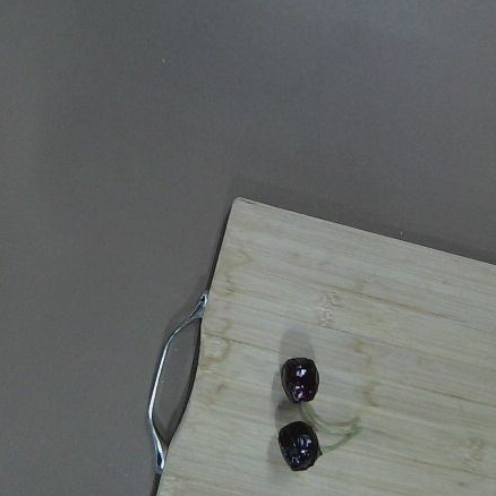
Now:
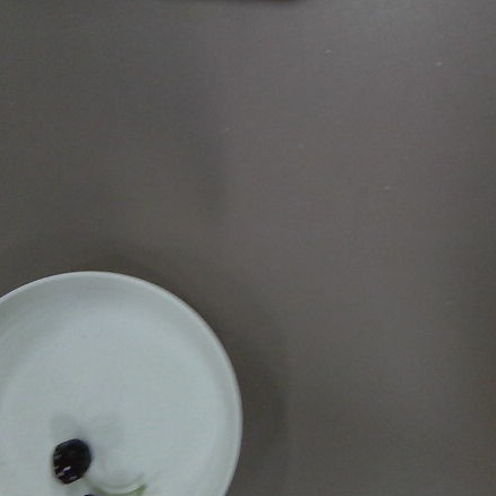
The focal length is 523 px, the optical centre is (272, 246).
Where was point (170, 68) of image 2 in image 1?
out of view
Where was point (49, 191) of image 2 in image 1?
out of view
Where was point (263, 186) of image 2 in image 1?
out of view
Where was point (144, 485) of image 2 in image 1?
out of view
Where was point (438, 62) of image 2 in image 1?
out of view
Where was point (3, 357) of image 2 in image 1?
out of view
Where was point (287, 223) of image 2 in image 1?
out of view
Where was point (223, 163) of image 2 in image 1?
out of view
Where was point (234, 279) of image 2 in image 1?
out of view
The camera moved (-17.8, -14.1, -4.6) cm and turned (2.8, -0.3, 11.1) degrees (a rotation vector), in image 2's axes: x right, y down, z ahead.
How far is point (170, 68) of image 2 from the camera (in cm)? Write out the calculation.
In image 1: out of view, so can't triangulate
Depth by eye: about 36.5 cm
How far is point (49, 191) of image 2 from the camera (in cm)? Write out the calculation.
In image 1: out of view, so can't triangulate
Depth by eye: about 36.0 cm
